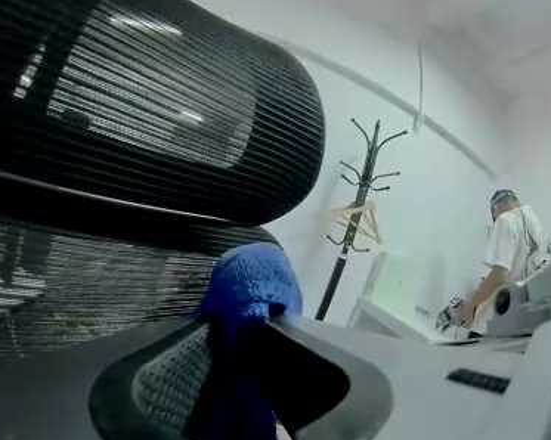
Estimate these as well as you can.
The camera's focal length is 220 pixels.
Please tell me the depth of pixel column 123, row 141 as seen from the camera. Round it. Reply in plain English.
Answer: It's about 8 cm away.
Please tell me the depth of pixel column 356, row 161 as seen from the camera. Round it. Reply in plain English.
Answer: It's about 139 cm away.
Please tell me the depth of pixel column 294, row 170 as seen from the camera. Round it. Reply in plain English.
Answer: It's about 14 cm away.
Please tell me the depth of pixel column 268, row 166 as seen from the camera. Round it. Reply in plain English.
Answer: It's about 13 cm away.
